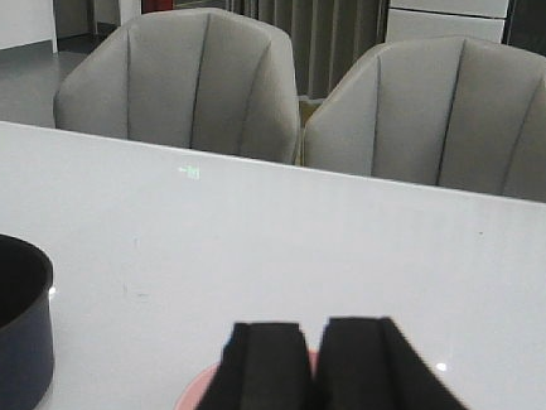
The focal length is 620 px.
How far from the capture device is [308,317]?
0.57 m

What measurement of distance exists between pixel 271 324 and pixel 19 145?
937 millimetres

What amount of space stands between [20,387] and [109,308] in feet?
0.49

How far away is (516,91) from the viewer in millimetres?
1069

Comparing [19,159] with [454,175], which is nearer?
[19,159]

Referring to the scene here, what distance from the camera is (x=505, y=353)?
0.53 m

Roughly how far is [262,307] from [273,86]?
0.65 metres

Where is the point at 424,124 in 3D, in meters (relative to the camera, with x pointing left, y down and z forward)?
(-0.284, -0.152, 1.145)

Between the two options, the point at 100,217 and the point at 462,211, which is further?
the point at 462,211

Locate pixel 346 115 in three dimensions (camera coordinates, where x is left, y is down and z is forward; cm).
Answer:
(-13.4, -16.4, 112.1)

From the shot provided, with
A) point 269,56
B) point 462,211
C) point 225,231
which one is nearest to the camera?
point 225,231

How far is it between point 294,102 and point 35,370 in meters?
0.78

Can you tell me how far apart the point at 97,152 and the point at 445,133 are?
0.62 m

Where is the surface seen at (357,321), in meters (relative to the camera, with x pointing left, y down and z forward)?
(-0.016, 0.022, 0.114)

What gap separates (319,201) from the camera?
31.95 inches

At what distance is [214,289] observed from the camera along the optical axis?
0.61m

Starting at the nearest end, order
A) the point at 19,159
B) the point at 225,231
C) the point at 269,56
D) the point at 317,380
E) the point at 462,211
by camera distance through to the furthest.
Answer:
the point at 317,380
the point at 225,231
the point at 462,211
the point at 19,159
the point at 269,56

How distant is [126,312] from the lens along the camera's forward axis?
22.32 inches

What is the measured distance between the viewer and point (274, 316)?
0.57 metres

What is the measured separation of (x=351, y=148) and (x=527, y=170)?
0.31 metres

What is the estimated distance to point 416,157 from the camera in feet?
3.78

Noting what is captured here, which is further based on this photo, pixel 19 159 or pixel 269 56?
pixel 269 56

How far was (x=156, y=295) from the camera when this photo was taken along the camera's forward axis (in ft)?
1.95
